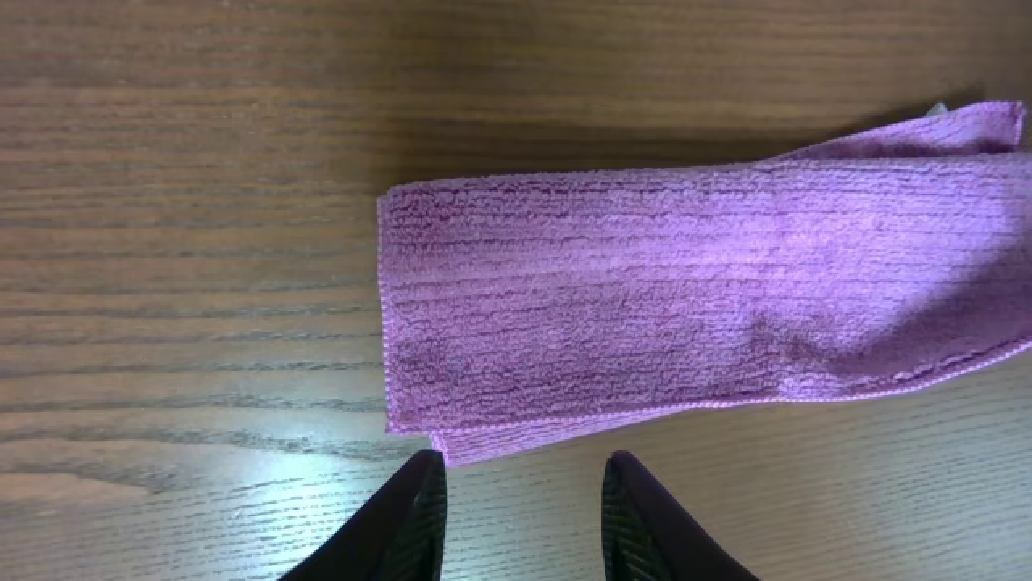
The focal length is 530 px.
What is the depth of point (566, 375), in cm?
20.0
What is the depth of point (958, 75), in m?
0.24
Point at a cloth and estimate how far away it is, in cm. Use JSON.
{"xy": [607, 299], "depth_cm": 20.2}
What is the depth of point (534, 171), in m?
0.20
